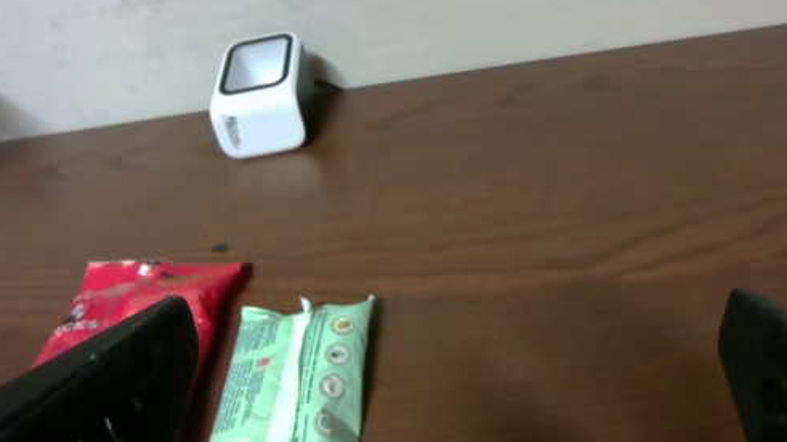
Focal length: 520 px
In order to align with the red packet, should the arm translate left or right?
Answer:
left
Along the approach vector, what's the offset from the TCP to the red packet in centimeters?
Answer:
~20.3 cm
